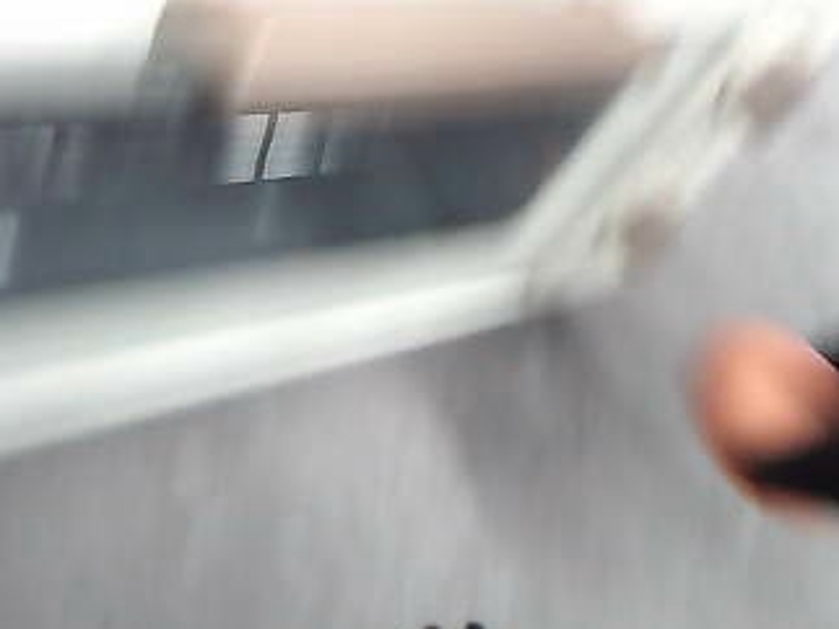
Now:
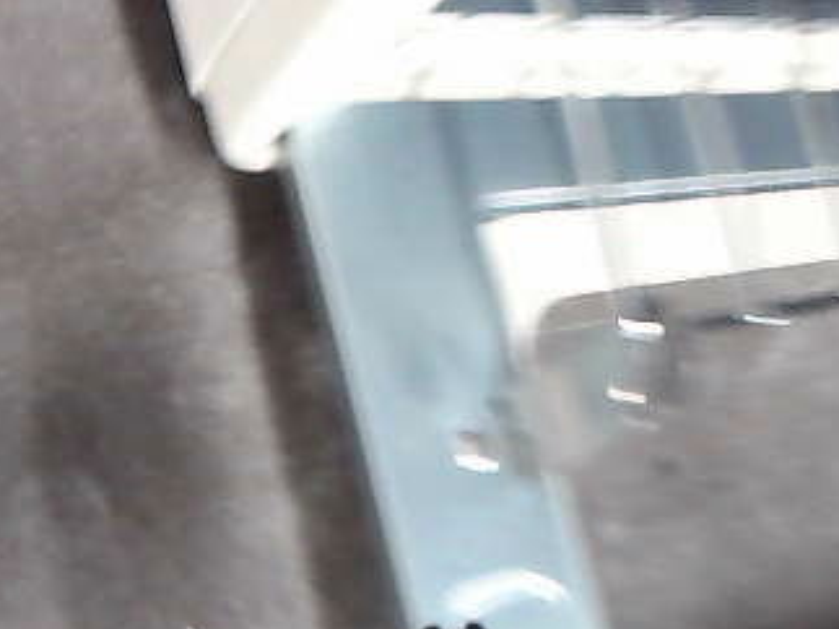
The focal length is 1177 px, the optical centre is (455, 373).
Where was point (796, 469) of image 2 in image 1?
[225, 602]
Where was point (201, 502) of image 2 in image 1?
out of view
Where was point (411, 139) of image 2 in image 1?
out of view
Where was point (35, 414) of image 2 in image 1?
out of view
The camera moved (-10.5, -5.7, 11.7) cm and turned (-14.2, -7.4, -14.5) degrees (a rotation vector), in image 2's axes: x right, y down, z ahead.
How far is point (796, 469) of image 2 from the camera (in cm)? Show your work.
In image 1: (225, 602)
Lens distortion: small
Without the rotation = (225, 602) rotated by (14.2, 7.4, 14.5) degrees = (369, 265)
Shift in x = 369 - 796 = -427 px
Pixels from centre = 369 - 455 = -86 px
Depth = (focal length × move right - pixels from centre × move ahead) / shift = (1177 × (-10.5) - (-86) × 11.7) / (-427) = (-12358.5 - (-1006.2)) / (-427) = -11352.3 / (-427) = 26.6 cm
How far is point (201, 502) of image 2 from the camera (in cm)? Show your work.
In image 1: out of view, so can't triangulate
Depth by eye ≈ 20.0 cm
